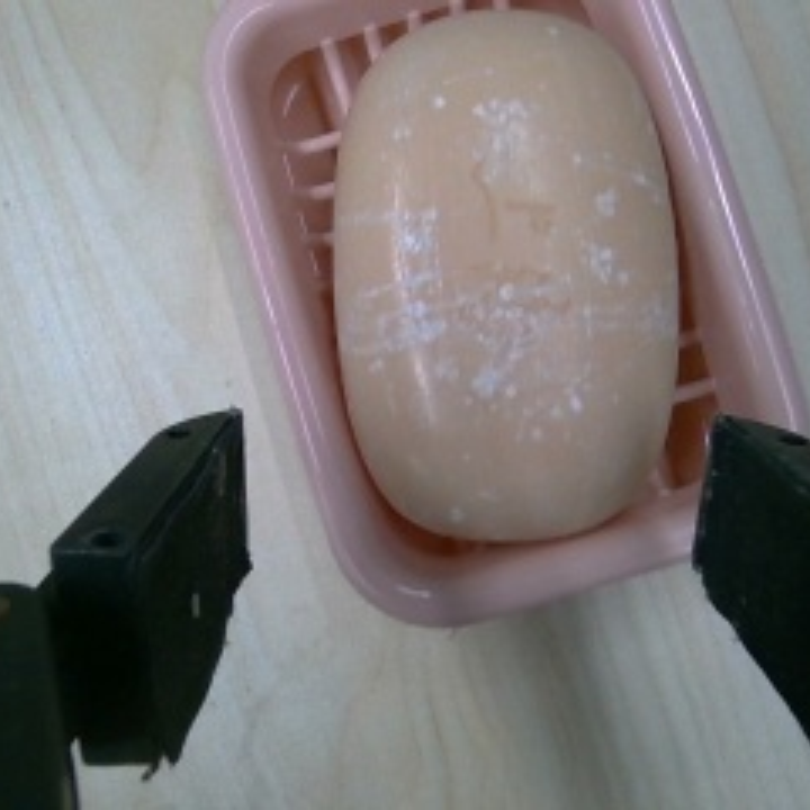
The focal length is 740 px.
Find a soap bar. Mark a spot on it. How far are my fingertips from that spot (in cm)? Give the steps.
Where the fingertips would meet: at (458, 447), depth ~ 11.2 cm
Soap bar: at (504, 221), depth ~ 11.5 cm
Ahead = object depth - fingertip depth = 11.5 - 11.2 = 0.3 cm
Right of the fingertips ~ 0.8 cm
Down from the fingertips ~ -3.5 cm
Distance = sqrt(ahead**2 + right**2 + down**2) = sqrt(0.3**2 + 0.8**2 + (-3.5)**2) = 3.6 cm
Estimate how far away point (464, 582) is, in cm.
12.5
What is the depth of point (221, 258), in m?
0.163
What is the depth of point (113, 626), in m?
0.067
